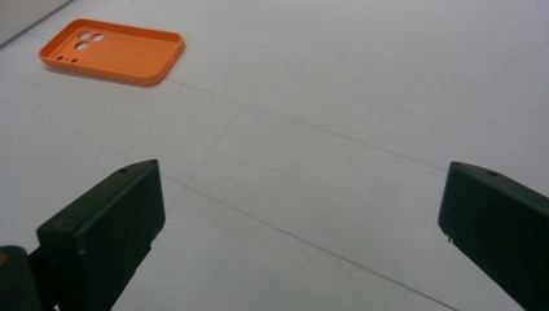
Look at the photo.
Prompt: hey which is further back, the surface at [468, 202] or the case at [113, 51]
Response: The case at [113, 51] is further.

Prompt: distance the case at [113, 51] and the surface at [118, 195]
Response: 31.7 cm

Prompt: Based on this photo, what's the distance between the surface at [523, 53] and the surface at [69, 21]?
Response: That's roughly 52.0 cm.

Prompt: Estimate depth: the surface at [523, 53].
Response: 27.0 cm, roughly.

Prompt: So how far away from us is the surface at [149, 105] in this picture?
Response: Roughly 27.2 cm from the viewpoint.

Prompt: Can you see whether the surface at [36, 126] or the surface at [69, 21] is farther from the camera?
Response: The surface at [69, 21] lies farther out.

